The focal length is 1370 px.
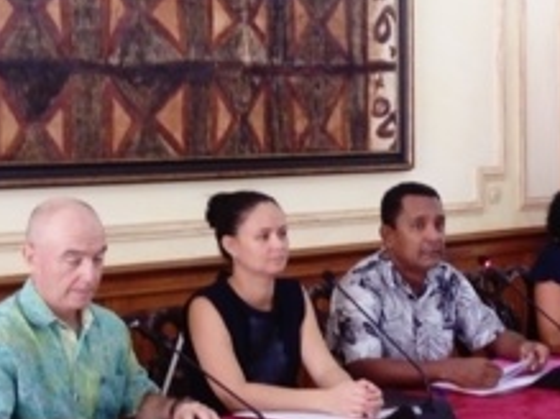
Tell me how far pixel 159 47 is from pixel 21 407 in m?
1.30

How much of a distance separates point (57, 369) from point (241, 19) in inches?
55.2

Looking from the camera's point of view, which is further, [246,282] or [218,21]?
[218,21]

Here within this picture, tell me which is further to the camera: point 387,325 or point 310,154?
point 310,154

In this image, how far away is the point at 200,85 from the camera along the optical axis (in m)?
3.29

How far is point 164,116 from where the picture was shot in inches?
127

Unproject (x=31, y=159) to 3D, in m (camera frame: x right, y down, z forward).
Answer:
(-0.53, -0.11, 3.03)

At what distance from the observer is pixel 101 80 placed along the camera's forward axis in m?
3.12

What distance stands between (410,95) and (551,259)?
2.28 ft

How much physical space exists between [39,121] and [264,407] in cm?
101

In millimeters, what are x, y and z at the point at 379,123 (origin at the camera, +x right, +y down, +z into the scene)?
(265, -227, 3657)

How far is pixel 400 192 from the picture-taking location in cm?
286

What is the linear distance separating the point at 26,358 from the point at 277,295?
0.62 m

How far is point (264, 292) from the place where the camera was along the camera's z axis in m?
2.54

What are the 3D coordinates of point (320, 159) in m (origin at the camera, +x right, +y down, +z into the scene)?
(0.11, -0.13, 3.53)

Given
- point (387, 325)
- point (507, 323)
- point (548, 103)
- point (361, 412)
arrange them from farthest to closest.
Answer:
point (548, 103) > point (507, 323) > point (387, 325) > point (361, 412)

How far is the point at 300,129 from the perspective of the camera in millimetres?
3487

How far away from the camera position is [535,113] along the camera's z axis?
13.5 feet

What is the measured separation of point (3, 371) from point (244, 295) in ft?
1.95

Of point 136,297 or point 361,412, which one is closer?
point 361,412

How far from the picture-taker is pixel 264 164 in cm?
341

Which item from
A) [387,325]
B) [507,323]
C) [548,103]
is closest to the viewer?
[387,325]

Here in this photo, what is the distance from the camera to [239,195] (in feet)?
8.24
